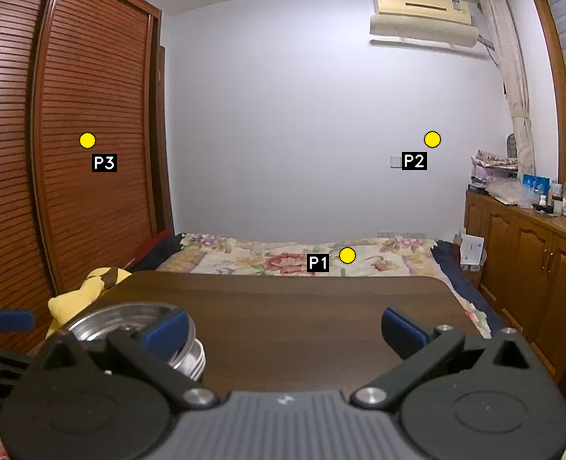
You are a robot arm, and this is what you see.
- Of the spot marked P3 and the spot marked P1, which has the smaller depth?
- the spot marked P3
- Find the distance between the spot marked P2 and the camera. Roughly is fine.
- about 7 feet
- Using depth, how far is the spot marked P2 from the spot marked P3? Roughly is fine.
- about 7 feet
